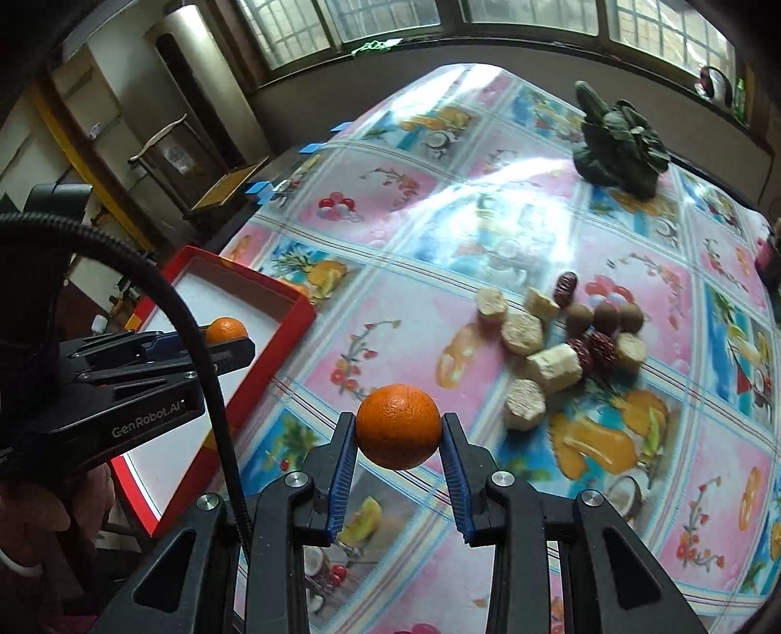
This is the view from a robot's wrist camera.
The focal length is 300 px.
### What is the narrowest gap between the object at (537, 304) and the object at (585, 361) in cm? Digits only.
2.0

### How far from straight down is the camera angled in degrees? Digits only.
36

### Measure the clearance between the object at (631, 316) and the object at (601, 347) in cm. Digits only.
1.8

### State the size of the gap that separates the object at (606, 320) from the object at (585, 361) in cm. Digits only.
1.8

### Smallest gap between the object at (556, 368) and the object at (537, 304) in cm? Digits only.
2.5

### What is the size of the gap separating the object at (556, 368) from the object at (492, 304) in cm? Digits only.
3.8

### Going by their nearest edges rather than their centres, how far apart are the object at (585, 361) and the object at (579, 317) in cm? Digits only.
1.0

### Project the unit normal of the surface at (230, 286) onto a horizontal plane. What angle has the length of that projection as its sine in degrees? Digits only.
3

